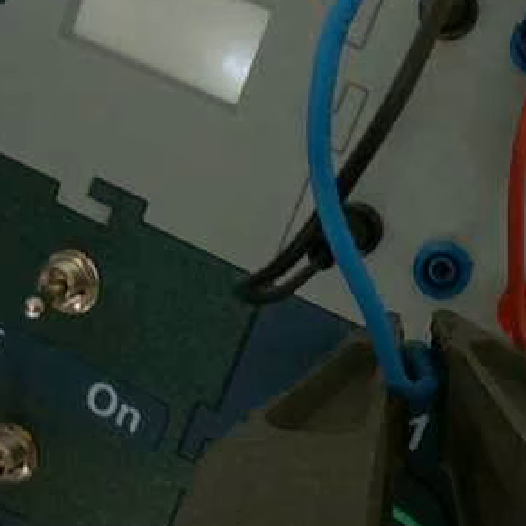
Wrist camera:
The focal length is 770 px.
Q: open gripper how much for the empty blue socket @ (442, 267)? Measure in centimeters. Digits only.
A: 1.4
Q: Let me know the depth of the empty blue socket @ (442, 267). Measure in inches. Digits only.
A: 7.2
